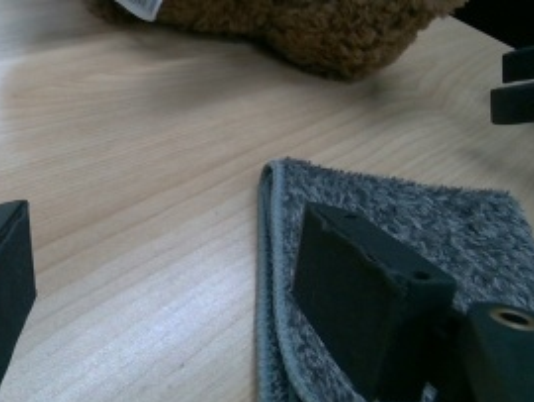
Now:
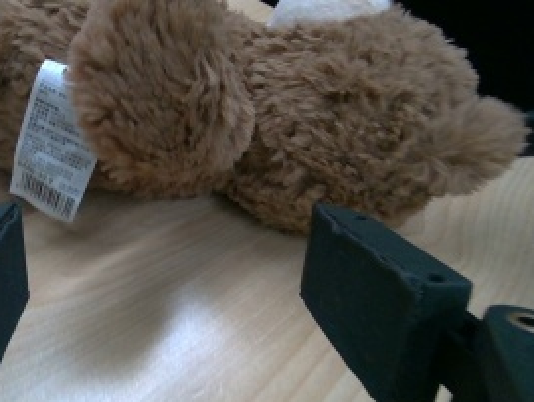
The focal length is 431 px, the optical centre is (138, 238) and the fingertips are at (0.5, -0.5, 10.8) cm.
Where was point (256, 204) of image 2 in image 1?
[285, 32]
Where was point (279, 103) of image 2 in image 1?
out of view
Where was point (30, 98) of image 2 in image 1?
out of view
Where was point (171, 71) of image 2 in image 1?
out of view
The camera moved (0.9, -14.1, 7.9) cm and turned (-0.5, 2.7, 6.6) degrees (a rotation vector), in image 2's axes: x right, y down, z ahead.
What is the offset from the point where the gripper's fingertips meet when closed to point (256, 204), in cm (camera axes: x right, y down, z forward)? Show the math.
Same point in image 1: (285, 32)
Lens distortion: small
Corrected for the turn = (285, 32) rotated by (0.5, -2.7, -6.6) degrees = (239, 16)
Shift in y = 16 - 204 = -188 px
Pixels from centre = 16 - 238 = -222 px
Depth = (focal length * move down - pixels from centre * move ahead) / shift = (431 * (-14.1) - (-222) * 7.9) / (-188) = (-6077.1 - (-1753.8)) / (-188) = -4323.3 / (-188) = 23.0 cm
Right of the camera = (x - centre x) * depth / focal length = (256 - 138) * 23.0 / 431 = 6.3 cm
Down from the camera = (y - centre y) * depth / focal length = (204 - 238) * 23.0 / 431 = -1.8 cm
Offset = (right, down, depth) - fingertips = (6.3, -1.8, 23.0) - (0.5, -0.5, 10.8) = (5.8, -1.3, 12.2) cm
Between the fingers? no
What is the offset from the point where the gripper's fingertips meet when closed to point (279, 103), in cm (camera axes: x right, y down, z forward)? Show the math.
Same point in image 1: out of view, so can't triangulate
Depth by eye ≈ 19.0 cm
Right of the camera = (x - centre x) * depth / focal length = (279 - 138) * 19.0 / 431 = 6.2 cm
Down from the camera = (y - centre y) * depth / focal length = (103 - 238) * 19.0 / 431 = -6.0 cm
Offset = (right, down, depth) - fingertips = (6.2, -6.0, 19.0) - (0.5, -0.5, 10.8) = (5.7, -5.5, 8.2) cm
Between the fingers? no
